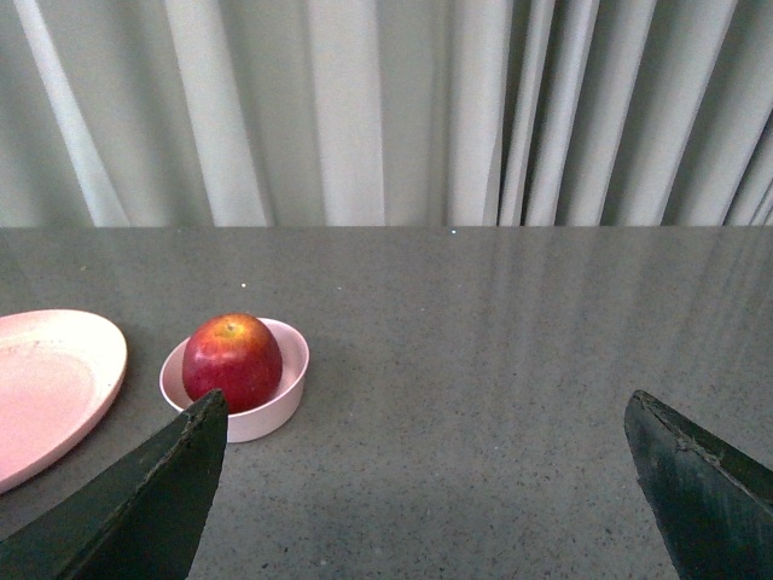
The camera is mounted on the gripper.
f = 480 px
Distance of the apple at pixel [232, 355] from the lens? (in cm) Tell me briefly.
Looks like 36.4 centimetres.
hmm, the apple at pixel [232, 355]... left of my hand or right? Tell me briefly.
Left.
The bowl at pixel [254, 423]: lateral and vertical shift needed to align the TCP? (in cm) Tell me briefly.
That's 11.0 centimetres to the left and 19.9 centimetres down.
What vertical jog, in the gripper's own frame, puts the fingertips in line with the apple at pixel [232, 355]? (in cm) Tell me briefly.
Move 15.2 centimetres down.
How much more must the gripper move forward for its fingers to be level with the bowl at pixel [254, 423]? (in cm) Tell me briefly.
About 19.3 centimetres.
